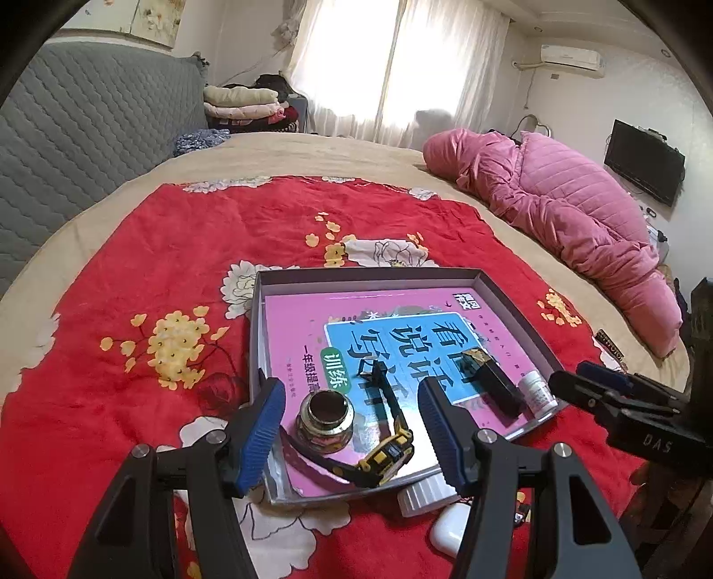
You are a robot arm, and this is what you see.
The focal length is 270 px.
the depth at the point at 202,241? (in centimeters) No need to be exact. 35
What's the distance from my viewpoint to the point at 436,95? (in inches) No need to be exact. 84
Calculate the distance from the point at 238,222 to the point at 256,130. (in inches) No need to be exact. 59
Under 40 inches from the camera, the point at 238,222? Yes
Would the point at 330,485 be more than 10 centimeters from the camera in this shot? Yes
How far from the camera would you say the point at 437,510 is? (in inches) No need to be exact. 6
